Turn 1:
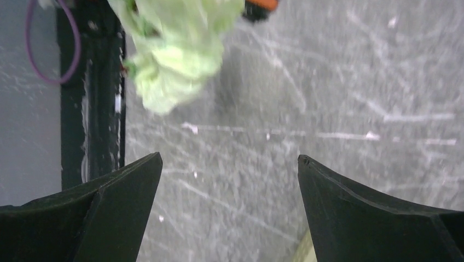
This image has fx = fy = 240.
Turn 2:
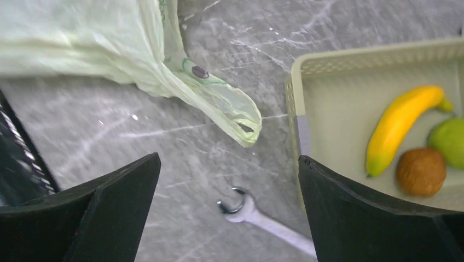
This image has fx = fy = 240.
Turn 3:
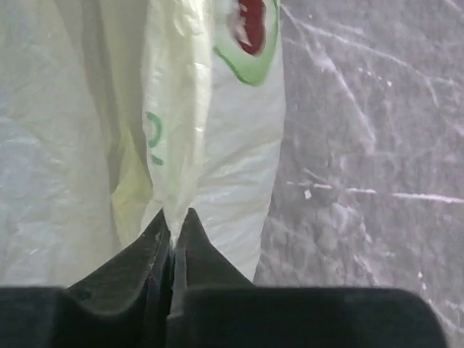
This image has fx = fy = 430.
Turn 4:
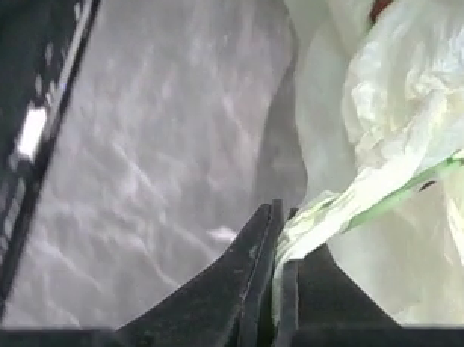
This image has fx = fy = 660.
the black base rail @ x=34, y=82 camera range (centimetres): 41.2
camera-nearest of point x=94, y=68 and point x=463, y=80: point x=463, y=80
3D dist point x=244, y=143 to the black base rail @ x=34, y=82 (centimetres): 13.4
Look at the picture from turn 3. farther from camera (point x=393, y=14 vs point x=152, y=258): point x=393, y=14
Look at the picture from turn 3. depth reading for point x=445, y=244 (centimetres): 39.9
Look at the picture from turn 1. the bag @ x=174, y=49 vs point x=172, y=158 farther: point x=172, y=158
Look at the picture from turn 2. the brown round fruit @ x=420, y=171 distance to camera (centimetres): 31.0
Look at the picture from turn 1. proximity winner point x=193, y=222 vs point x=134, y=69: point x=134, y=69
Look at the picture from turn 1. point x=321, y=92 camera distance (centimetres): 38.1
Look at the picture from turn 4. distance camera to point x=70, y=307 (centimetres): 40.9
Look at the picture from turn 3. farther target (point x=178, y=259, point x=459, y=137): point x=459, y=137
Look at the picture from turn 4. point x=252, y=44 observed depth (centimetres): 43.0
